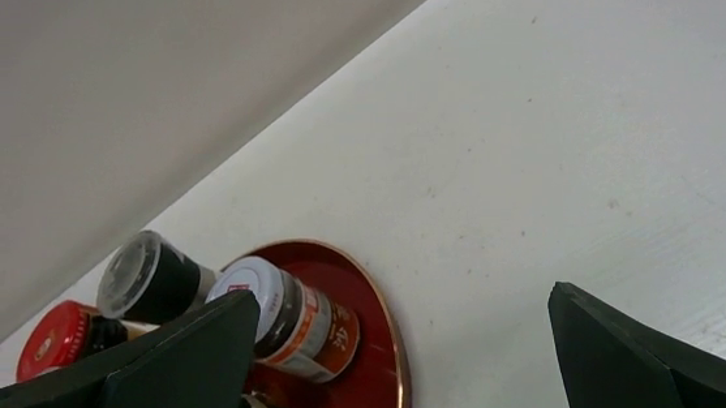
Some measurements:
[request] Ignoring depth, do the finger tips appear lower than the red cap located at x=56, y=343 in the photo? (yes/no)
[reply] No.
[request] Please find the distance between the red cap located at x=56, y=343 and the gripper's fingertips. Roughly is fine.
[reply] My estimate: 31 cm.
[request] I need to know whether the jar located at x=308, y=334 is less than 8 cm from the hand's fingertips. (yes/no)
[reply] no
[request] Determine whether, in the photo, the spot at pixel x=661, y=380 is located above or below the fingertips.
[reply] In the photo, the spot at pixel x=661, y=380 is below the fingertips.
